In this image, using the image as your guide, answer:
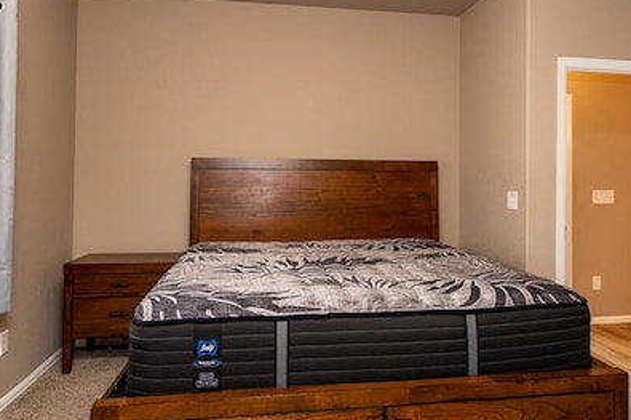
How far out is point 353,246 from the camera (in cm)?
361

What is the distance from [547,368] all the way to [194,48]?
130 inches

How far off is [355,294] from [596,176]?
347 centimetres

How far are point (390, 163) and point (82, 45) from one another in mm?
2420

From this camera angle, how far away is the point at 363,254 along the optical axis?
3262mm

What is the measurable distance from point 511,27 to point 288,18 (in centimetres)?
169

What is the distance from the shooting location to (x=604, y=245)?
177 inches

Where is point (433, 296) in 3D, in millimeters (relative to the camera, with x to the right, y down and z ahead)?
(460, 333, 2029)

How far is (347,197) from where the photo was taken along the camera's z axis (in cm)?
406

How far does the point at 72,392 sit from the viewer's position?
125 inches

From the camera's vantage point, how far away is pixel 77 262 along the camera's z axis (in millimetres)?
3506

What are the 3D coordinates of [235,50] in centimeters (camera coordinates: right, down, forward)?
(-60, -121, 409)

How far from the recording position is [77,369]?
11.6ft

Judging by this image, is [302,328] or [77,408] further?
[77,408]

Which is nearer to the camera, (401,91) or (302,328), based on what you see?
(302,328)

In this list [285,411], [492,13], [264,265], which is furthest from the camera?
[492,13]

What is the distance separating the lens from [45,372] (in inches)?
136

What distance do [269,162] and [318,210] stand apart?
51cm

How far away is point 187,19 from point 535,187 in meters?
2.78

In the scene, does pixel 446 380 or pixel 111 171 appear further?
pixel 111 171

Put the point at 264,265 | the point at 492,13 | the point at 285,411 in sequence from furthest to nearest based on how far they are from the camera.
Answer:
the point at 492,13 → the point at 264,265 → the point at 285,411

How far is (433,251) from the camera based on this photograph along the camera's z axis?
133 inches

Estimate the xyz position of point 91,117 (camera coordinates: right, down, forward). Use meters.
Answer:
(-1.61, -0.67, 4.01)
